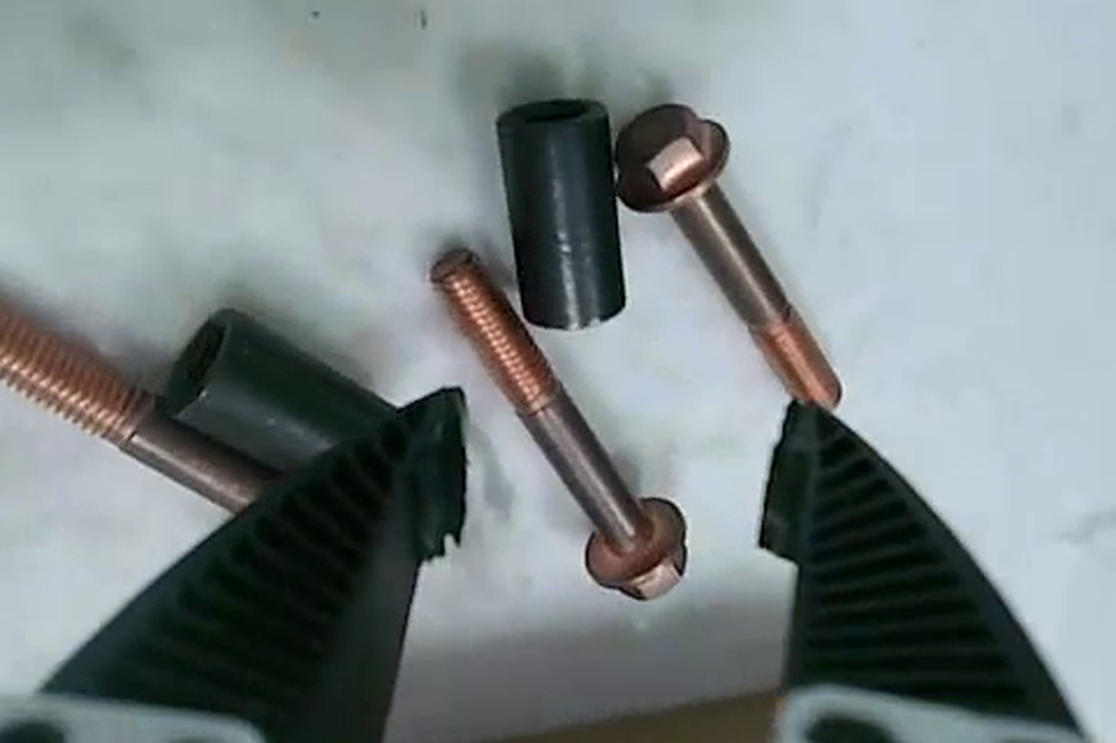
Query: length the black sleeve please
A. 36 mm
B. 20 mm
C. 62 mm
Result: A.
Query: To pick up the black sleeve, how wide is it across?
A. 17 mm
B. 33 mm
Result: A.
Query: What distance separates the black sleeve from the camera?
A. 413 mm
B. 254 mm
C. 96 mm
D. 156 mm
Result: D.
